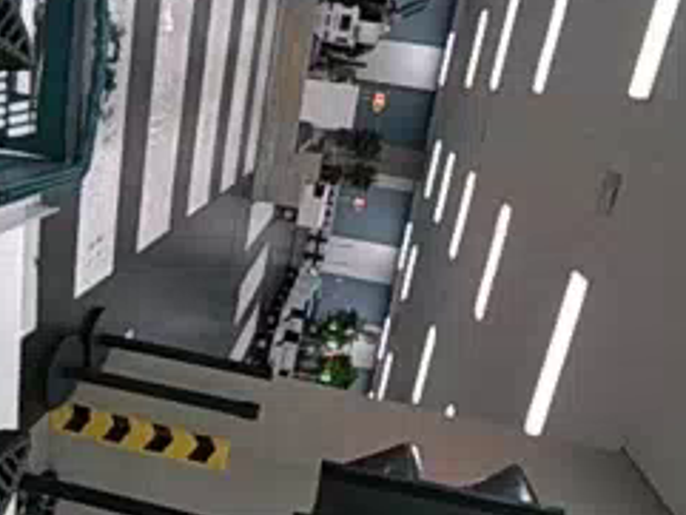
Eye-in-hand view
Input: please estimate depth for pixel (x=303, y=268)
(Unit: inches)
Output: 554.3 in, roughly.
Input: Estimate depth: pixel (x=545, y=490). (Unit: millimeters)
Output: I'd say 2830 mm.
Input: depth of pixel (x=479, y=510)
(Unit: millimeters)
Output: I'd estimate 1853 mm.
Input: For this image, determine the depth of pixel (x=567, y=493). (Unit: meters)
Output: Its depth is about 2.834 m.
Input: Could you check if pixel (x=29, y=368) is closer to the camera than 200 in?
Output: yes
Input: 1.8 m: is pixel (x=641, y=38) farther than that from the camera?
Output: yes
